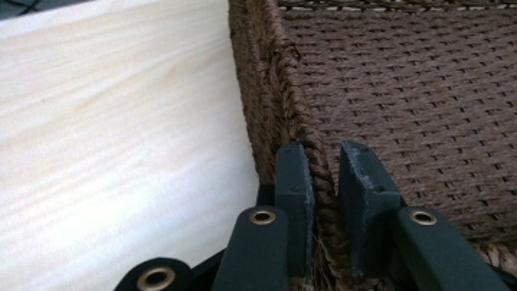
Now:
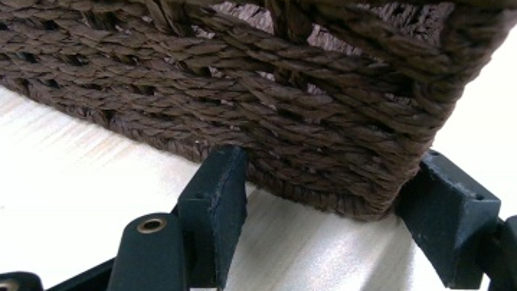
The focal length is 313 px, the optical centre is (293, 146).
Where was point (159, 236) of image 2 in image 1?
on the gripper
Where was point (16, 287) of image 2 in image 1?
on the gripper
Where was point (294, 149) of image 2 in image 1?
moved
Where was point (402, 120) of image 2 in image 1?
on the gripper
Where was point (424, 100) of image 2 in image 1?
on the gripper
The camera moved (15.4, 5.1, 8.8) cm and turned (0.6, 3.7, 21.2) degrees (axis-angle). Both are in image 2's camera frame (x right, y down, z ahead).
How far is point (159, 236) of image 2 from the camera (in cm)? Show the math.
In image 1: it moves with the camera, so can't triangulate
Estimated depth: about 5.8 cm
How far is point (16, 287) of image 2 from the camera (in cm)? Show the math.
In image 1: it moves with the camera, so can't triangulate
Estimated depth: about 4.9 cm
